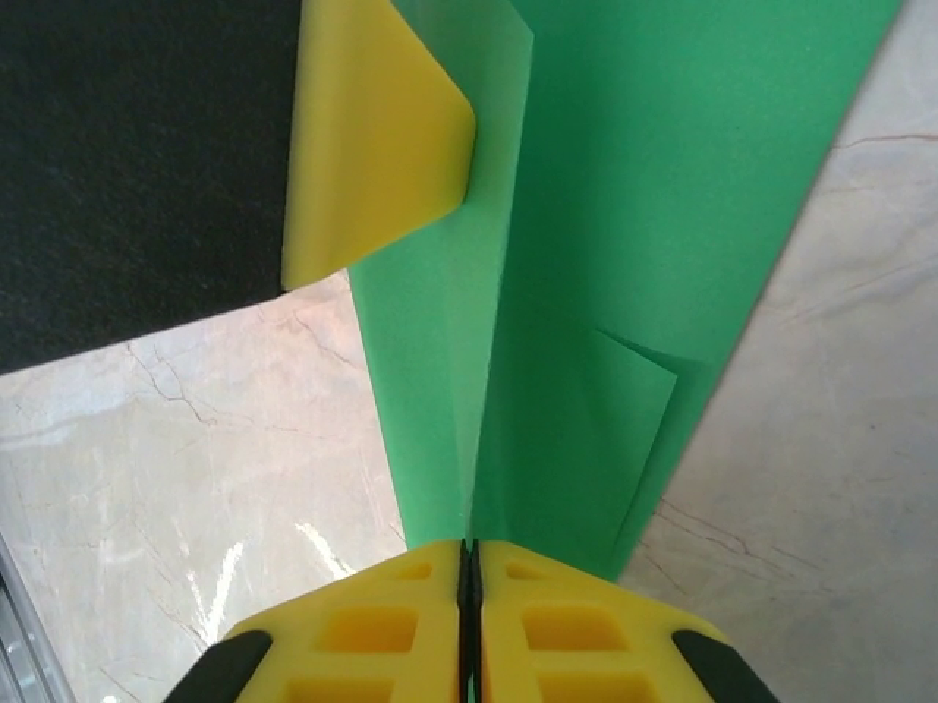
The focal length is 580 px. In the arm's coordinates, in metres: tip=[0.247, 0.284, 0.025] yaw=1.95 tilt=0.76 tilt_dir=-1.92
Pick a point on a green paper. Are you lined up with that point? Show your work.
Green paper: at (425, 292)
Spot straight below the gripper: (522, 544)
Gap right in the image ≈ -0.020 m
Gap up in the image ≈ 0.049 m
Image right, in the arm's axes = (cos(yaw), sin(yaw)) = (cos(1.95), sin(1.95)) = (-0.370, 0.929)
Image up, in the arm's axes = (-sin(yaw), cos(yaw)) = (-0.929, -0.370)
Move = gap right × image right + gap up × image up = -0.020 × (-0.370, 0.929) + 0.049 × (-0.929, -0.370) = (-0.038, -0.037) m
New position = tip + move = (0.247, 0.284) + (-0.038, -0.037) = (0.209, 0.247) m
Distance to move = √((-0.038)² + (-0.037)²) = 0.053 m
Lined up (within 0.02 m)? 0.053 ≥ 0.02, so no
